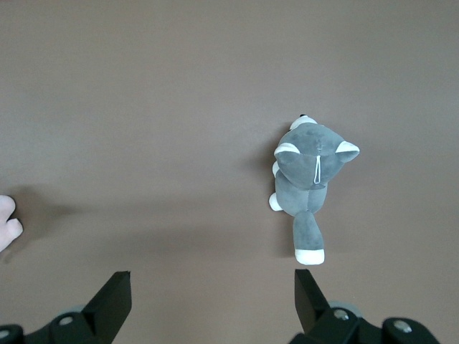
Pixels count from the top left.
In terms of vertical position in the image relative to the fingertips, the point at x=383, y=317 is further down.
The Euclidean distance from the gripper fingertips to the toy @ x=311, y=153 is 33.3 centimeters.
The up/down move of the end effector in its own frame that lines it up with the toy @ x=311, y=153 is 5.7 centimeters up.
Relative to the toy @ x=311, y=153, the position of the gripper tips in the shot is lower.
